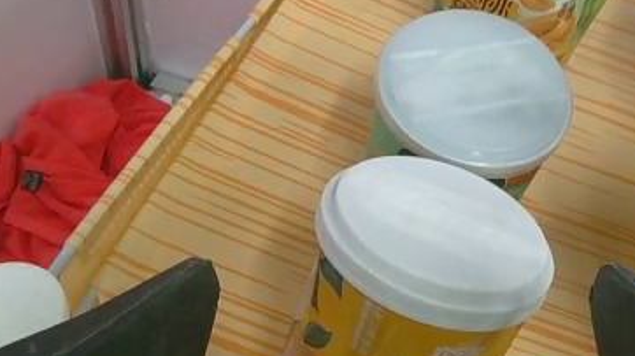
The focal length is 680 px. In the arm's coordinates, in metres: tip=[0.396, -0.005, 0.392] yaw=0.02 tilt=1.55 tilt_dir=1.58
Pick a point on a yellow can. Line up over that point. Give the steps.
Yellow can: pixel (434, 270)
Going straight down, the gripper lands at: (380, 319)
Offset right in the picture ≈ 0.011 m
Offset up in the picture ≈ 0.009 m
Picture right, in the arm's axes = (cos(yaw), sin(yaw)) = (cos(0.02), sin(0.02)) = (1.000, 0.020)
Picture up, in the arm's axes = (-sin(yaw), cos(yaw)) = (-0.020, 1.000)
Move = offset right * picture right + offset up * picture up = 0.011 * (1.000, 0.020) + 0.009 * (-0.020, 1.000) = (0.011, 0.009) m
Target = tip + move = (0.396, -0.005) + (0.011, 0.009) = (0.407, 0.004) m
Distance to move = sqrt(0.011^2 + 0.009^2) = 0.014 m
Lined up before the move (within 0.02 m)? 0.014 < 0.02, so yes
